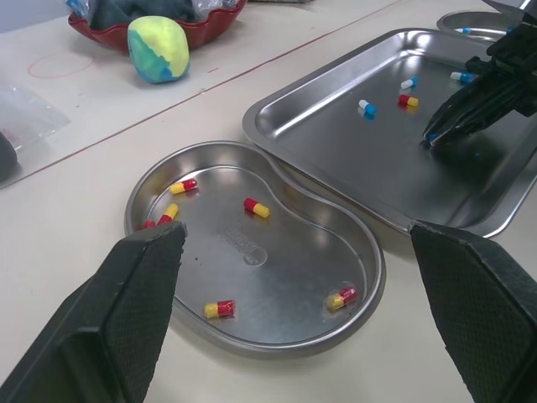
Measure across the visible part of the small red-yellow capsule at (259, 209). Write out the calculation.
Real size: about 2.1 cm
Endpoints: (244, 201), (269, 214)
Apparent size = sqrt((269 - 244)^2 + (214 - 201)^2) = 28 px
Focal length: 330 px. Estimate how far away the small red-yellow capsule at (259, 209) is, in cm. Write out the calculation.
Distance = focal length * real size / apparent size = 330 * 2.1 / 28 = 24.8 cm
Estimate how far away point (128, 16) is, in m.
0.38
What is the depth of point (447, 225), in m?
0.22
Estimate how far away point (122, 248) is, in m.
0.07
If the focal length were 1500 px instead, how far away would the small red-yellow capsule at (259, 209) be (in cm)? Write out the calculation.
Distance = focal length * real size / apparent size = 1500 * 2.1 / 28 = 112.5 cm
